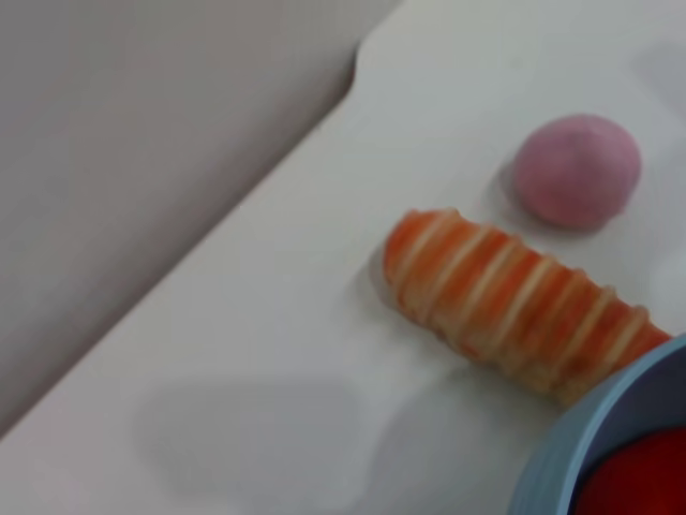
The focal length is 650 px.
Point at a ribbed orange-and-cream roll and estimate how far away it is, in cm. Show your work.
Position in the image: (510, 308)
Opposite edges: (490, 363), (546, 255)
Apparent size = √((546 - 490)² + (363 - 255)²) = 122 px
Physical size ≈ 5.7 cm
Depth = focal length × physical size / apparent size = 650 × 5.7 / 122 = 30.4 cm
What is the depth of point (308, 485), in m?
0.29
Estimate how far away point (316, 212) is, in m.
0.38
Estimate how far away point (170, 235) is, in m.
0.39
